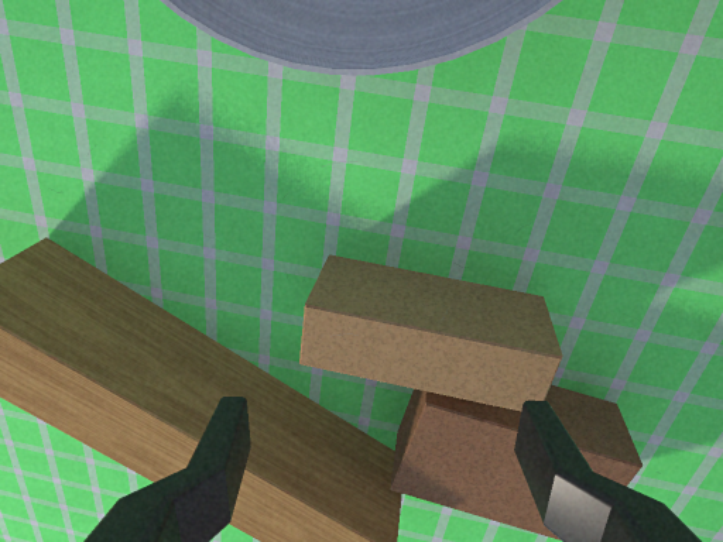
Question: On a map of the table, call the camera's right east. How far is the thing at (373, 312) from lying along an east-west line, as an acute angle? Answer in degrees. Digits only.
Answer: 8

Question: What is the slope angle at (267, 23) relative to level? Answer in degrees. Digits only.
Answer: 55

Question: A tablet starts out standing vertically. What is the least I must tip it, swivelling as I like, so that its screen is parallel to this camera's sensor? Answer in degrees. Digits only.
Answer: 61

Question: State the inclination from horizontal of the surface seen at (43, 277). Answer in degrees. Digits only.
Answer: 90

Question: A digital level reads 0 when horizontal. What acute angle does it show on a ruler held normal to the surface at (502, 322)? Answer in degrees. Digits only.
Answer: 0

